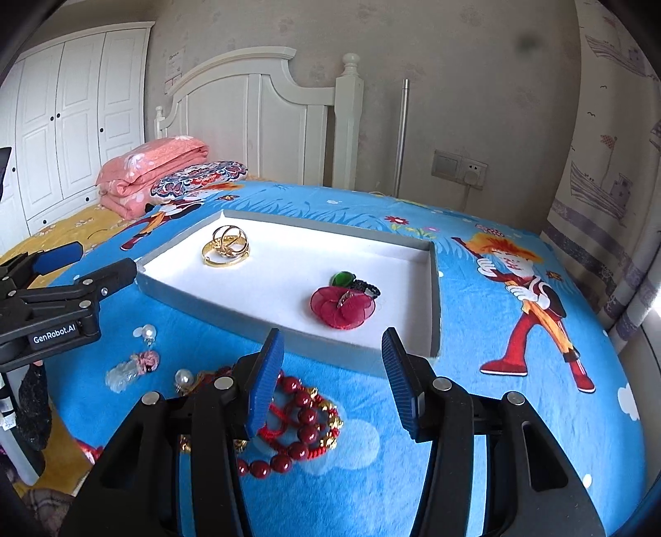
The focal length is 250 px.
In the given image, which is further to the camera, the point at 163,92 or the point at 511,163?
the point at 163,92

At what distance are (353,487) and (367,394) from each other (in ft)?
0.215

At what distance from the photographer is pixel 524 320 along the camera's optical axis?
0.214 m

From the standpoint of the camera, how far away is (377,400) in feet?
0.498

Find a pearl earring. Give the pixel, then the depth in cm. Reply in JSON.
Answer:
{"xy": [149, 331], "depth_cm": 17.0}

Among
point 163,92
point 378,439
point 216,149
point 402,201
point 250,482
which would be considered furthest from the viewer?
point 163,92

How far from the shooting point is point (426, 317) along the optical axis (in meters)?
0.205

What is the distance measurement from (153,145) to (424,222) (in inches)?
51.31

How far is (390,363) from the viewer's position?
10.1cm

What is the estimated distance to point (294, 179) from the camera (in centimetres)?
95.3

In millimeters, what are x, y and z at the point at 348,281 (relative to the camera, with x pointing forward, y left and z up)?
(242, -15, -8)

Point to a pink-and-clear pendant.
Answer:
(132, 368)

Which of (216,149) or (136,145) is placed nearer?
(216,149)

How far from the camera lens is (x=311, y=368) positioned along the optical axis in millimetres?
172

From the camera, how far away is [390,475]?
0.108m

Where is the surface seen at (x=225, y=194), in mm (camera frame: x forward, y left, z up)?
(478, 220, 162)

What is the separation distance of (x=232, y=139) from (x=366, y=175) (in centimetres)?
67.0

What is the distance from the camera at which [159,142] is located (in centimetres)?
94.7

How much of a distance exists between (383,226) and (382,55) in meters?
0.688

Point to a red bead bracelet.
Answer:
[302,426]
